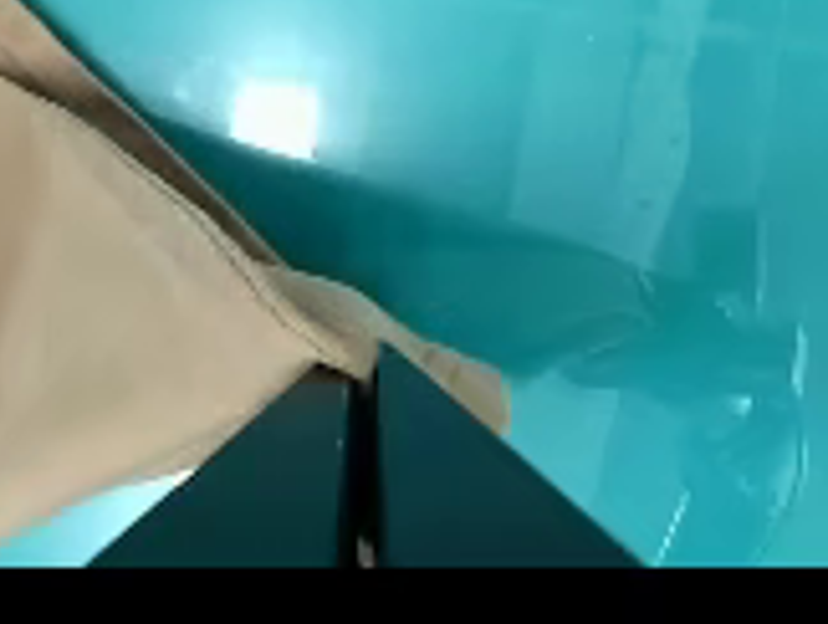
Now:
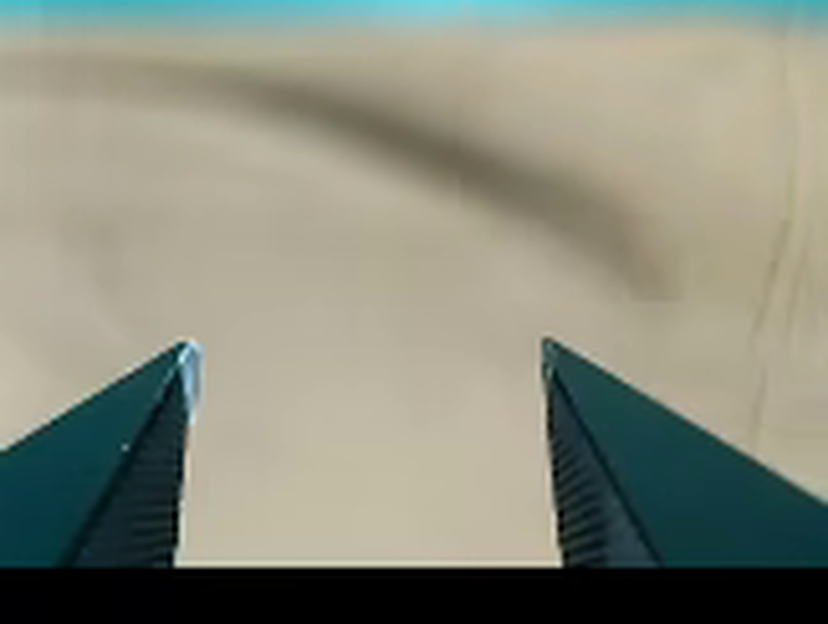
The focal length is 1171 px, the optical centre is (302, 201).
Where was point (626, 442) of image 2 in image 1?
on the gripper
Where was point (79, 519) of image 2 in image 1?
on the gripper
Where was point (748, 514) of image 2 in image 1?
on the gripper
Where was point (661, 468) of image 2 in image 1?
on the gripper
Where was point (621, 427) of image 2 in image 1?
on the gripper
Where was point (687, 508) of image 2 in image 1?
on the gripper
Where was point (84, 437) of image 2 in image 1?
on the gripper
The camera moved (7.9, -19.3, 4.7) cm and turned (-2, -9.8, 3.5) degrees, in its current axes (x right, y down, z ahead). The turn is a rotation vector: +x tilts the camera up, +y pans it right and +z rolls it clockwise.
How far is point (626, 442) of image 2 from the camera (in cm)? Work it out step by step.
In image 1: it moves with the camera, so can't triangulate
Depth ≈ 14.0 cm
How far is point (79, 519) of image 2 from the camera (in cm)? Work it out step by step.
In image 1: it moves with the camera, so can't triangulate
Depth ≈ 11.7 cm
